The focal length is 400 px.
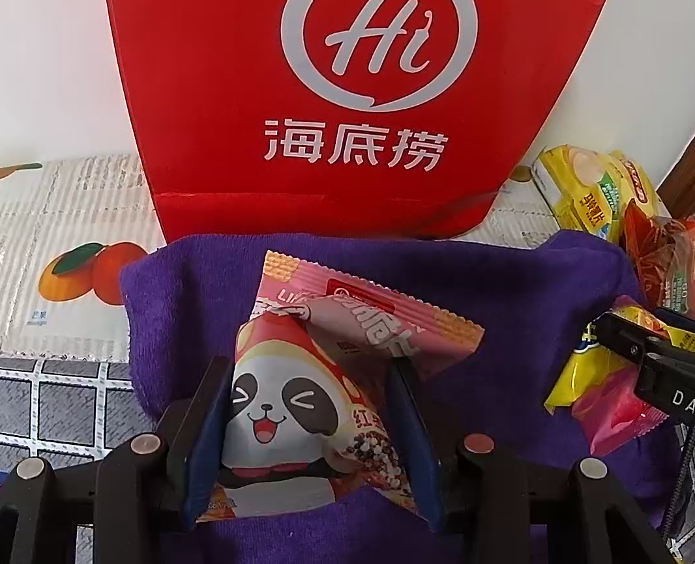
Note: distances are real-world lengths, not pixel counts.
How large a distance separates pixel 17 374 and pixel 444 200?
283 millimetres

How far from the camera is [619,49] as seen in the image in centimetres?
28.1

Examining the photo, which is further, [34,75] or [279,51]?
[34,75]

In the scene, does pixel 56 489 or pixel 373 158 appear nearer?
pixel 56 489

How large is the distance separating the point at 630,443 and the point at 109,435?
1.122 ft

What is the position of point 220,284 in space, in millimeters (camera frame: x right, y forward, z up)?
(-70, 214, -2)

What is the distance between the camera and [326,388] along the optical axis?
0.311 feet

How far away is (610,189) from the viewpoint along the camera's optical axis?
299 millimetres

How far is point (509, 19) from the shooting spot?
0.139 metres

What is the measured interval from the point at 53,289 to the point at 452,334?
0.798ft

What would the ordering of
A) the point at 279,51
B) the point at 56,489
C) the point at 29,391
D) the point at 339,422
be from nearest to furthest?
the point at 56,489 → the point at 339,422 → the point at 279,51 → the point at 29,391

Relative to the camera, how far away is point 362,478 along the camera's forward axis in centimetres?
9.5

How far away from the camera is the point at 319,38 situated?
0.463 ft

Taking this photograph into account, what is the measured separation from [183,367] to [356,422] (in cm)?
12.0

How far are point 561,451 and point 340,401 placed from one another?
0.670 feet

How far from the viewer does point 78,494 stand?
59 mm

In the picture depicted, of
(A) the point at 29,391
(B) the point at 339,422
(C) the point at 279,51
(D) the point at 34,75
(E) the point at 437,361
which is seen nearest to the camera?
(B) the point at 339,422

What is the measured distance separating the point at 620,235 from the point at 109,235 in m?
0.415

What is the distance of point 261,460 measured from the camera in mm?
88

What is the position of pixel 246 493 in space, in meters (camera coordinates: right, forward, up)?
(-0.025, 0.092, -0.056)

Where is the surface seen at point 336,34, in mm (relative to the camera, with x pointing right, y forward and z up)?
(-2, 141, 100)

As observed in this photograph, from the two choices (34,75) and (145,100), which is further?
(34,75)

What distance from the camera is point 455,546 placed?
0.579ft
